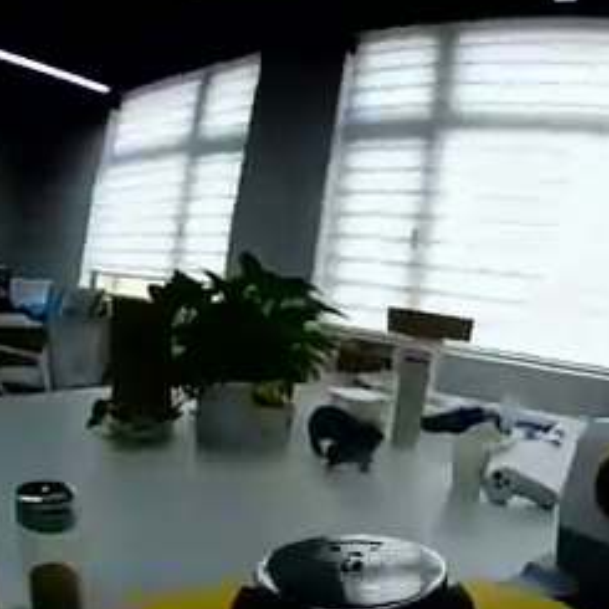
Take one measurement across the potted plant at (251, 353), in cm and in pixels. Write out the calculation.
Real size ~ 30.9 cm
Edges: (173, 372), (327, 335)
Size in pixels = sqrt((327 - 173)**2 + (372 - 335)**2) = 158 px
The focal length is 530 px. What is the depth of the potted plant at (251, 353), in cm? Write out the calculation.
Distance = focal length * real size / size in pixels = 530 * 30.9 / 158 = 103.7 cm
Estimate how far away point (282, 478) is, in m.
0.84
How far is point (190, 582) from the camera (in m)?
0.48
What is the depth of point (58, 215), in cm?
410.7
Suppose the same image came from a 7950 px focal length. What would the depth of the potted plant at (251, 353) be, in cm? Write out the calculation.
Distance = focal length * real size / size in pixels = 7950 * 30.9 / 158 = 1554.8 cm
